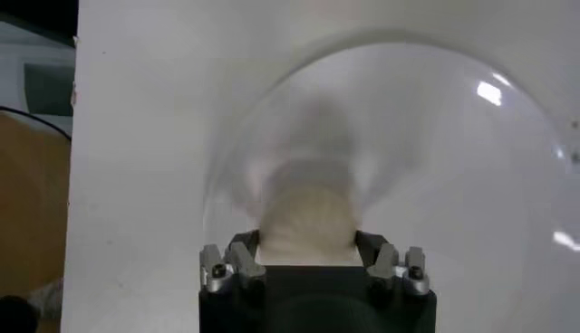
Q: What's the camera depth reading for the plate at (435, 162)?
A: 25.5 cm
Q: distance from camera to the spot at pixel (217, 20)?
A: 25.1 cm
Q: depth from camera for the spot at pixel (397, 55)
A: 23.0 cm
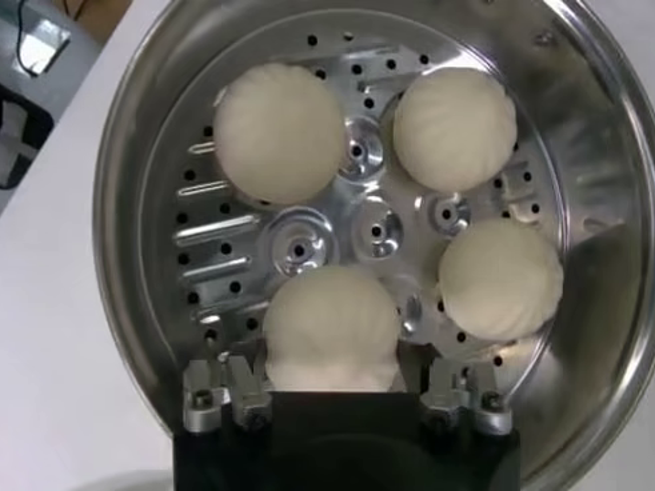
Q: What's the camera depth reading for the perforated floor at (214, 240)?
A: 24.8 cm
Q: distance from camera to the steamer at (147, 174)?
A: 22.8 cm
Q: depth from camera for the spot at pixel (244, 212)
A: 25.3 cm
